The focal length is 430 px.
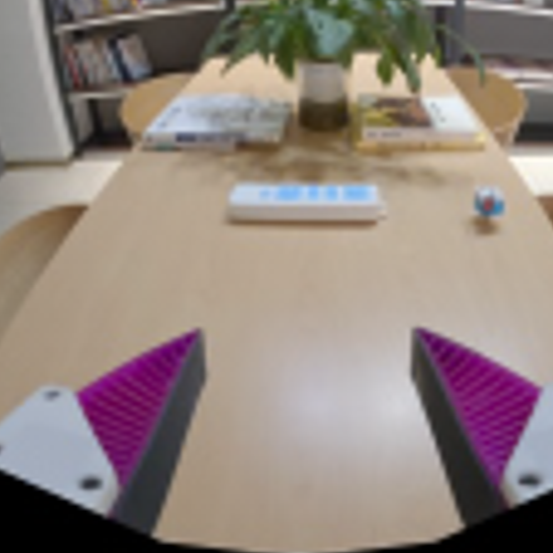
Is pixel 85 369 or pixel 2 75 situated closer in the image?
pixel 85 369

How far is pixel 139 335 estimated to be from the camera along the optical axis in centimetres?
44.4

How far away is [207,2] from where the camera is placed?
1.776m

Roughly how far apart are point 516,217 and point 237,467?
1.539 ft

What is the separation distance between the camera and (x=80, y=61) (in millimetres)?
2064

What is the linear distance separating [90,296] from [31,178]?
2.277 metres

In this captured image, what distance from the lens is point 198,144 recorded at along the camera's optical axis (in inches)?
28.51

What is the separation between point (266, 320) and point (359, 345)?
0.099 meters

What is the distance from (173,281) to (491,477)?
45.6 cm

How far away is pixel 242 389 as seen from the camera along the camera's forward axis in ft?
1.285

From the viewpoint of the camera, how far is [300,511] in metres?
0.303

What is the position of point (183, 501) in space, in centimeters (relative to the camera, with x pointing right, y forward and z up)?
(-7.7, 31.2, -19.3)

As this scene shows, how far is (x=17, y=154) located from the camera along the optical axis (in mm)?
2329

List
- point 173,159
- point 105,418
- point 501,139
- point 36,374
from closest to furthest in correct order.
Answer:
point 105,418, point 36,374, point 173,159, point 501,139

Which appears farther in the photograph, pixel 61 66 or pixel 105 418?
pixel 61 66

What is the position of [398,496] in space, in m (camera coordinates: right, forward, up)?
(0.092, 0.301, -0.185)

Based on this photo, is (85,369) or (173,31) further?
(173,31)

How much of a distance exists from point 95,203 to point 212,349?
355mm

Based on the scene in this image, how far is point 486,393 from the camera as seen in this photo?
110mm

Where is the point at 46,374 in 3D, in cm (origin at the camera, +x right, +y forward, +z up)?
(-24.3, 40.3, -11.9)

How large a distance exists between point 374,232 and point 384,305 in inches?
4.92

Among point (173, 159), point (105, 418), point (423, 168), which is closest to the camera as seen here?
point (105, 418)

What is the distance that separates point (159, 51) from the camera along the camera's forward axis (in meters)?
2.137
